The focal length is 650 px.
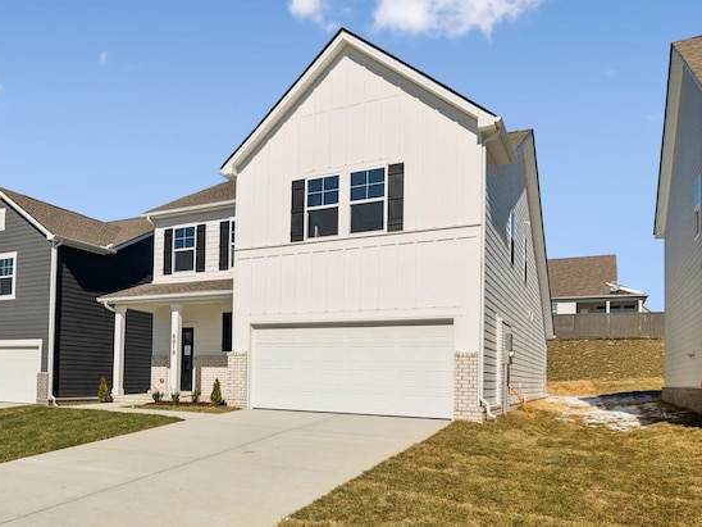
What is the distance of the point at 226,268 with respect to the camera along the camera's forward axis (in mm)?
20742

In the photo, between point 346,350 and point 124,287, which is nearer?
point 346,350

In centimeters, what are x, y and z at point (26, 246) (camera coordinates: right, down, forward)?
(-1120, -58, 2229)

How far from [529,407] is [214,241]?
10976 mm

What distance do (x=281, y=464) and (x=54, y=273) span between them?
15.0m

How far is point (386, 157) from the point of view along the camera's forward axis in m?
15.6

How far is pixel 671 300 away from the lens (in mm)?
22258

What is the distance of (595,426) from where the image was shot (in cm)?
1494

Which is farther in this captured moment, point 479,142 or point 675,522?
point 479,142

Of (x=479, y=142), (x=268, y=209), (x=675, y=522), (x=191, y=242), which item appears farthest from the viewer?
(x=191, y=242)

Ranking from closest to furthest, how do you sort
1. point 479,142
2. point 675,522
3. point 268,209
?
point 675,522 → point 479,142 → point 268,209

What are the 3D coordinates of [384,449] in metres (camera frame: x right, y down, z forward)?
(0.55, 3.03, 10.71)

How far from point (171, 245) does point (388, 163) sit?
977cm

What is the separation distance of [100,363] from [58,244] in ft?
14.9

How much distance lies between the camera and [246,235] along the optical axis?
17336mm

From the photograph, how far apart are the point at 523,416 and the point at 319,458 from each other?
7680 millimetres

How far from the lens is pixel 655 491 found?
27.6 feet

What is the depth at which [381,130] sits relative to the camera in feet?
51.8

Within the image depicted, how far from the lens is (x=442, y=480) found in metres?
8.67

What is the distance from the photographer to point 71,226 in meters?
23.2

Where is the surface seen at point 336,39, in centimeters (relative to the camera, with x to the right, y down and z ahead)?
(-37, -560, 1635)

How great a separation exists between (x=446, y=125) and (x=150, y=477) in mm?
9866

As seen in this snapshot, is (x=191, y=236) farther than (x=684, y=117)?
Yes
